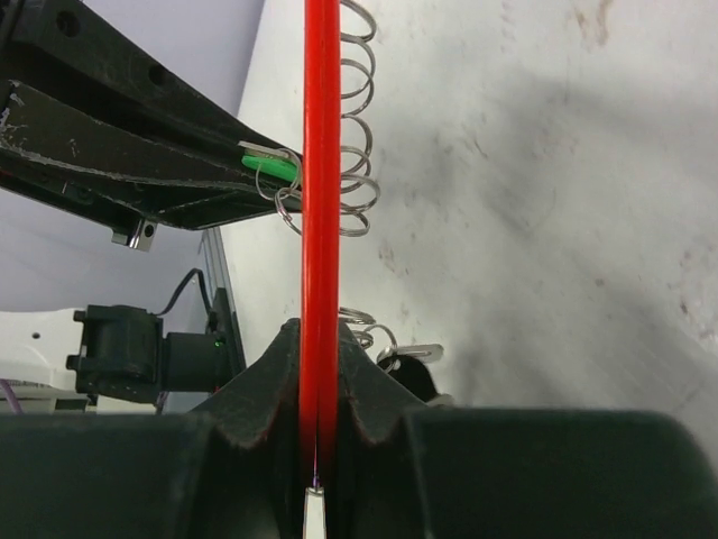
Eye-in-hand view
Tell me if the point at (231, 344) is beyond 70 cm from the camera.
No.

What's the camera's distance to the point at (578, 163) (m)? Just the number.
0.156

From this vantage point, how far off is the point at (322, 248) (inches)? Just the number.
3.2

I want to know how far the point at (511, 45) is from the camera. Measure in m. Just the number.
0.189

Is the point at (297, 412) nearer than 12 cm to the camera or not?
Yes.

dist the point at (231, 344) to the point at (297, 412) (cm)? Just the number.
43.7

